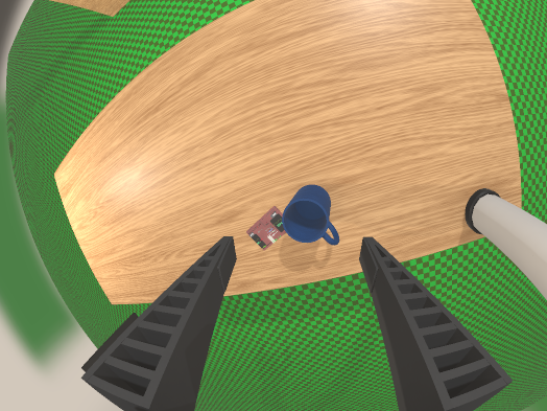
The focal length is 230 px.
Which is the more distant of pixel (486,293) and the mug at (309,215)? -> pixel (486,293)
For this photo, is pixel (360,26) or pixel (176,220) closer to the camera? -> pixel (360,26)
Looking at this photo, what's the depth of the card at (267,228) (centimetres)? -> 45.5
What's the camera depth reading for pixel (105,132) (centimetres)? -> 50.6
